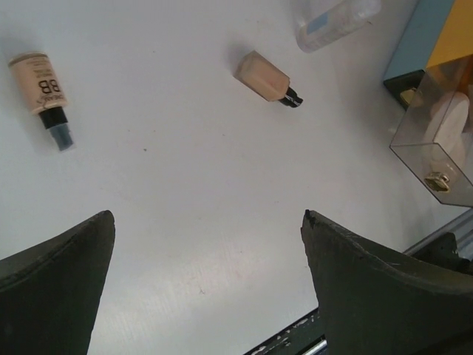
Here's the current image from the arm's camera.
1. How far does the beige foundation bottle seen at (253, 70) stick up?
3.2 centimetres.
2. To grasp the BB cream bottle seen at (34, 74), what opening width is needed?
3.5 centimetres.
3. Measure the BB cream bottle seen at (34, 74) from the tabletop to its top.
3.5 centimetres.
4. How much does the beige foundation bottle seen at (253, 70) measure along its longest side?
10.2 centimetres.
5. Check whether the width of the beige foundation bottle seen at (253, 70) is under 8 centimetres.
Yes.
